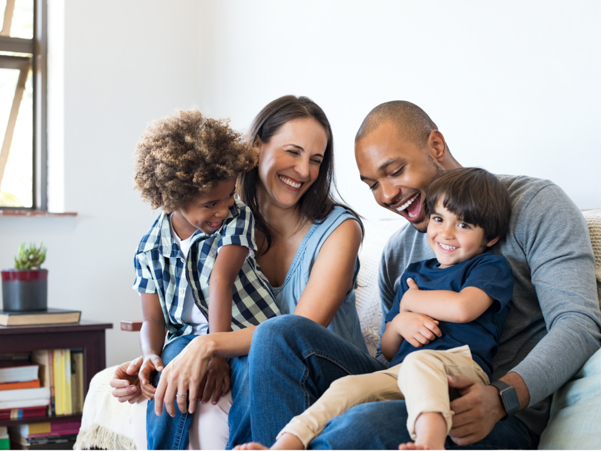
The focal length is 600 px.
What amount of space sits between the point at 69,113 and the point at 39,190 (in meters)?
0.47

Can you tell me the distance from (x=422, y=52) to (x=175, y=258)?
113 cm

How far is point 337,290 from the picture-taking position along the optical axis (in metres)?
1.39

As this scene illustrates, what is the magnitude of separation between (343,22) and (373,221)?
34.9 inches

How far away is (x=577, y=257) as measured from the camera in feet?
3.73

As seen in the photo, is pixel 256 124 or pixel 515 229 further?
pixel 256 124

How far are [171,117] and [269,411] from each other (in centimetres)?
72

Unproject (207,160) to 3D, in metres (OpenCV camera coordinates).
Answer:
(-0.21, -0.15, 1.36)

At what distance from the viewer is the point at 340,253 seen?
56.7 inches

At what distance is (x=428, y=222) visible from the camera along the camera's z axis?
4.47 ft

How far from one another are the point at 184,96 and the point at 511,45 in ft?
7.33

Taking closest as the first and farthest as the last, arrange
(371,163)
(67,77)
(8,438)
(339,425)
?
(339,425)
(371,163)
(8,438)
(67,77)

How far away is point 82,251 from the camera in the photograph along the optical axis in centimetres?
317

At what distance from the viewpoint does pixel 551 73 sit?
5.30 feet

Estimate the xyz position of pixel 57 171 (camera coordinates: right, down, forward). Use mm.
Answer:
(-1289, -284, 3197)

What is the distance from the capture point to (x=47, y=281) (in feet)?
8.77

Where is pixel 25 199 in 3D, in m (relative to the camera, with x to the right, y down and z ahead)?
(-1.49, -0.14, 3.28)

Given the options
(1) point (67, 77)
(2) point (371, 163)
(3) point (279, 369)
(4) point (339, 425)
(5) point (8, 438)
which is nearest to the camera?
(4) point (339, 425)

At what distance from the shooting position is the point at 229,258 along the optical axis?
1392 mm

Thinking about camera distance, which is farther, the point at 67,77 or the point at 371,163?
the point at 67,77

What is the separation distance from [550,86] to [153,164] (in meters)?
1.06

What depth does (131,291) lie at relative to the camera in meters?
3.28

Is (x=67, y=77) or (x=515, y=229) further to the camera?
(x=67, y=77)
